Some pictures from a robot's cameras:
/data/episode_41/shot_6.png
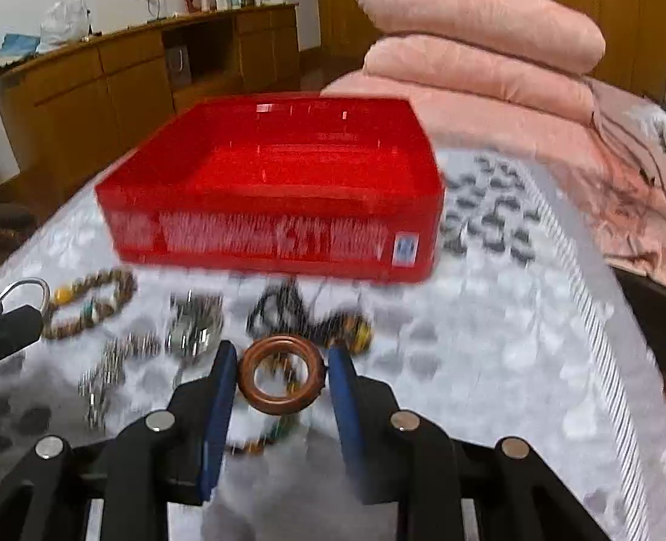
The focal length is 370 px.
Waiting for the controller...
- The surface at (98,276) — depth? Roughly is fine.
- 10 in
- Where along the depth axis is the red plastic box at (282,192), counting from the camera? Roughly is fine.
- 9 in
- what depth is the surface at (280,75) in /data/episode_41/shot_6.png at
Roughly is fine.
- 97 in
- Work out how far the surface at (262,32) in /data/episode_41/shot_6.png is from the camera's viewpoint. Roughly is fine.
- 83 in
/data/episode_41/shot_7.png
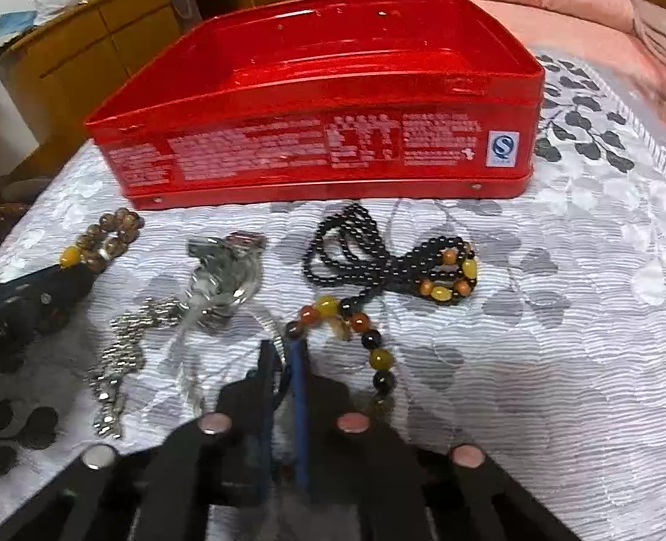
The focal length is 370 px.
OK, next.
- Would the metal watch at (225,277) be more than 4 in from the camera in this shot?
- yes
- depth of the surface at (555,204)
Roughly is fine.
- 7 in
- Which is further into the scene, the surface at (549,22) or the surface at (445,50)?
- the surface at (549,22)
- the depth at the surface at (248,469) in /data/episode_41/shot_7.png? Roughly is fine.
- 3 in
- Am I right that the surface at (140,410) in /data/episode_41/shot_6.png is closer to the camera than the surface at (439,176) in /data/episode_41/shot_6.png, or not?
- yes
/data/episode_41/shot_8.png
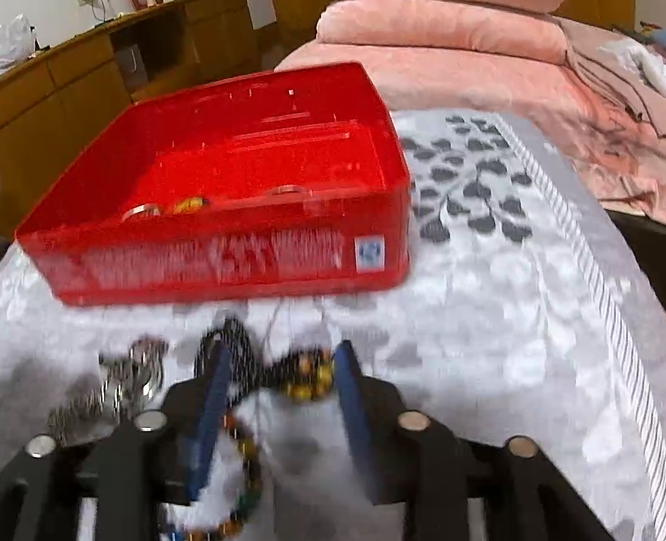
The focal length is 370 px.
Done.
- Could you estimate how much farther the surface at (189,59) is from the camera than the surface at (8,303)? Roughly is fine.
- 66 in
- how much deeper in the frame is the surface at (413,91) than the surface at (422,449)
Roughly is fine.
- 22 in
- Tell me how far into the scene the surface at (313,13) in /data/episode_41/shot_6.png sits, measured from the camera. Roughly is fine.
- 129 in
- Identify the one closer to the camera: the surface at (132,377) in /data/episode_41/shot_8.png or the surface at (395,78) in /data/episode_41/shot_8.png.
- the surface at (132,377) in /data/episode_41/shot_8.png
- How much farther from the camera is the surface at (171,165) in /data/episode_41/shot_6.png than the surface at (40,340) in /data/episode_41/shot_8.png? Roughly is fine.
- 6 in
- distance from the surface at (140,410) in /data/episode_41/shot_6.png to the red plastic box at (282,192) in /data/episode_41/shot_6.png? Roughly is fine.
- 6 in
